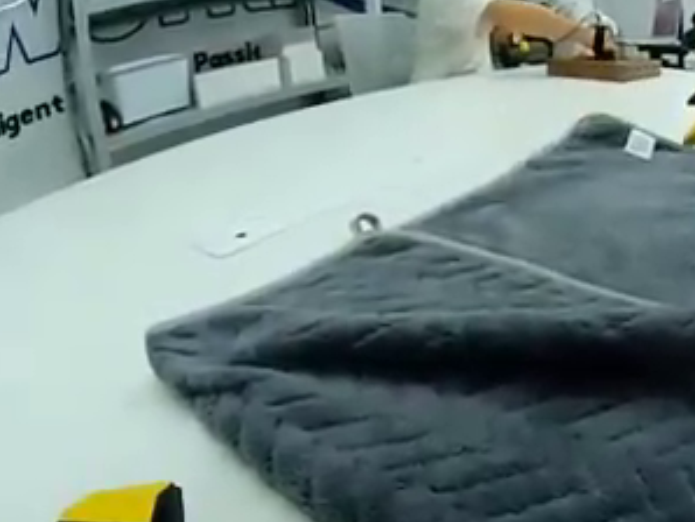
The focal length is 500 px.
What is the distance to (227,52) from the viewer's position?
8.563ft

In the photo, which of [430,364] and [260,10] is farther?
[260,10]

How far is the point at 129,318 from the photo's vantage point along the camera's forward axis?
1.008ft

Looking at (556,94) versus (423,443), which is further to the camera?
(556,94)

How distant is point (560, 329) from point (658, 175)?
318 mm

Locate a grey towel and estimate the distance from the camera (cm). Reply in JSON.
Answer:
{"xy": [581, 357], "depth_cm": 16.8}

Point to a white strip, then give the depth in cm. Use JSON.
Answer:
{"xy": [255, 241], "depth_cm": 38.7}

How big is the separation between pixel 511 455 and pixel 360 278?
146 mm

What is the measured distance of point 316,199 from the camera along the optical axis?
463mm

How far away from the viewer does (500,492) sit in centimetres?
13.4

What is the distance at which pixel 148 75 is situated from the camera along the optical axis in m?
1.999

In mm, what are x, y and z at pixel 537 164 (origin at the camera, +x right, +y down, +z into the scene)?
(180, -95, 445)

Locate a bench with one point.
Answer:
[476,117]

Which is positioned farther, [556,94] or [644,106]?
[556,94]

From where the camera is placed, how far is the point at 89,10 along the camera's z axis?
1.566 metres

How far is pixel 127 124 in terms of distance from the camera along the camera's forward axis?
2.010 metres

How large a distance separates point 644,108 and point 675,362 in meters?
0.775

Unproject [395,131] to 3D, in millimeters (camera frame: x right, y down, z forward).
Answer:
(66, -190, 706)

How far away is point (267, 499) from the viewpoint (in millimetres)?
163

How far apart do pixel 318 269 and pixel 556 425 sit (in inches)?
6.78
